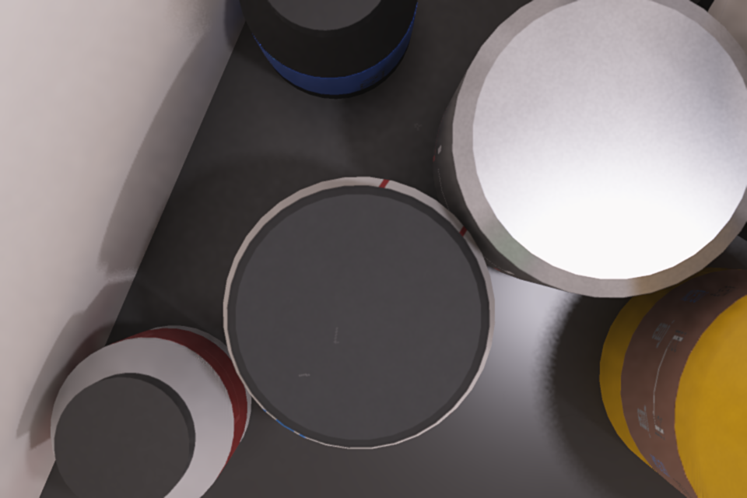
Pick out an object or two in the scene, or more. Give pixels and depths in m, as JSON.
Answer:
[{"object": "can", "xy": [599, 145], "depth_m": 0.337}]

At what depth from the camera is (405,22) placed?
389 mm

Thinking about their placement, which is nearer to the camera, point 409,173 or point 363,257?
point 363,257

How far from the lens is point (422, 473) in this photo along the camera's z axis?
1.509ft

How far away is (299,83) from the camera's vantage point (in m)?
0.434

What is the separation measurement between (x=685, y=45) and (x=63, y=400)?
16.5 cm

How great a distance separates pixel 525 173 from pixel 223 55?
0.443 feet

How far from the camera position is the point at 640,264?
338 millimetres

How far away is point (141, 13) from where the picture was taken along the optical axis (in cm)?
31.1

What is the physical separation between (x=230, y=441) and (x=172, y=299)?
74mm

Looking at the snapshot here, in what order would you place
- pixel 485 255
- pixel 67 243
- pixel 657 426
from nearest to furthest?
pixel 67 243 → pixel 657 426 → pixel 485 255

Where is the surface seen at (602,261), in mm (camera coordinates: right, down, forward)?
(47, 3, 338)

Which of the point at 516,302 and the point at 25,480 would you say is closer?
the point at 25,480

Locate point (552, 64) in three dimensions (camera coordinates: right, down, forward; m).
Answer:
(0.037, -0.038, 0.337)

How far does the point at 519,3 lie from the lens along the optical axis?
1.507 ft

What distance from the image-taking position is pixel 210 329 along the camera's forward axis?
0.460 meters

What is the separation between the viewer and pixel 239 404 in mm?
421

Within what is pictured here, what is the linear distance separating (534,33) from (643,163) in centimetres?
3.5
